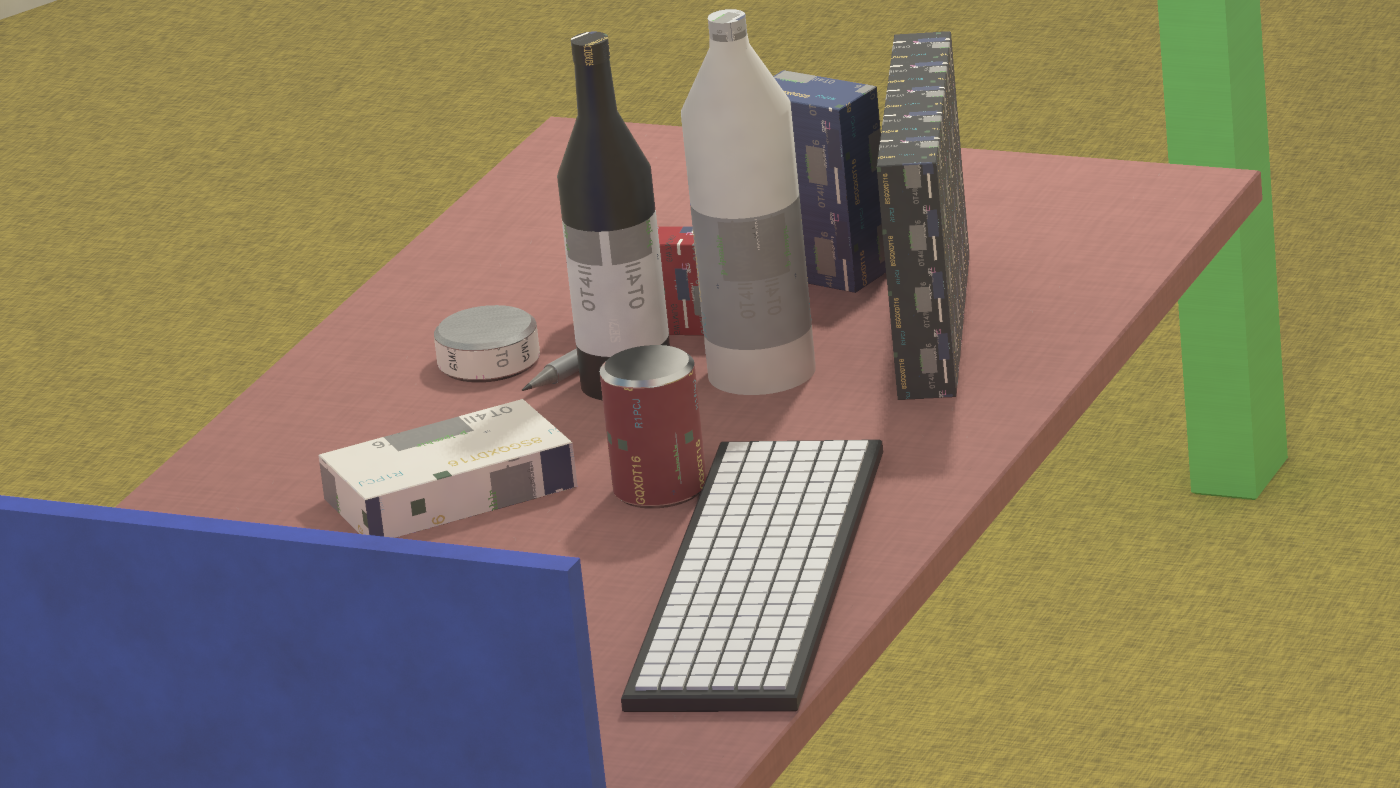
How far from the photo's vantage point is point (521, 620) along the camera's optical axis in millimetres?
4054

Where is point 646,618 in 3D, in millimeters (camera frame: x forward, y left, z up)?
(4598, 40, -169)

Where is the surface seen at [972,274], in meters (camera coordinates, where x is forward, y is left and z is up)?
(5.128, -0.228, 0.100)

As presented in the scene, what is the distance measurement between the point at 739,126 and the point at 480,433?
1.044ft

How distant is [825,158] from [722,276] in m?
0.21

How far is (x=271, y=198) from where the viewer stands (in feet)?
25.81

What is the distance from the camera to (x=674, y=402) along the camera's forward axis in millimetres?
4735

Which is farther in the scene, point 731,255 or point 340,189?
point 340,189

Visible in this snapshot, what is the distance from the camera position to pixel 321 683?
4145 millimetres

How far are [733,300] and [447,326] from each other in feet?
0.88

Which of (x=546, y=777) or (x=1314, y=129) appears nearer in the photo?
(x=546, y=777)

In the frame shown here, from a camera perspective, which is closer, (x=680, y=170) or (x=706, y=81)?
(x=706, y=81)

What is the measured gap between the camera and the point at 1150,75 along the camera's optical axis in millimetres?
7965

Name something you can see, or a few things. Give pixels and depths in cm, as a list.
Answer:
- box (448, 470): 477.7 cm
- can (486, 343): 500.7 cm

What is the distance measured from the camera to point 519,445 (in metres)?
4.81

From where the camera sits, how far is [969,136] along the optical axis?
7.83 meters

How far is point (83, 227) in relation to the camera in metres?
7.84

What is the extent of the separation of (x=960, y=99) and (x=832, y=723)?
1727 millimetres
